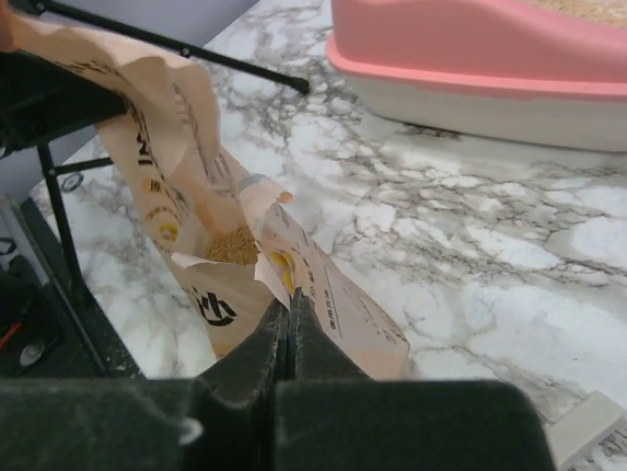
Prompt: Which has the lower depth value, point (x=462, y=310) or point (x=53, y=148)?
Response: Looks like point (x=462, y=310).

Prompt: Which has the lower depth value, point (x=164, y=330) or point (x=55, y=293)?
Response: Looks like point (x=164, y=330).

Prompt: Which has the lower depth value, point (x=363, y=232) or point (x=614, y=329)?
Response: Looks like point (x=614, y=329).

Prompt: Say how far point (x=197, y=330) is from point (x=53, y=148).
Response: Looks like 50.5 cm.

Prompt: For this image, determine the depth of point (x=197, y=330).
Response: It's 40.9 cm away.

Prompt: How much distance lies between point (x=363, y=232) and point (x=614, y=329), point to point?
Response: My estimate is 20.9 cm.

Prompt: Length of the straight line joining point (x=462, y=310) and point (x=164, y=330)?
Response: My estimate is 28.2 cm.

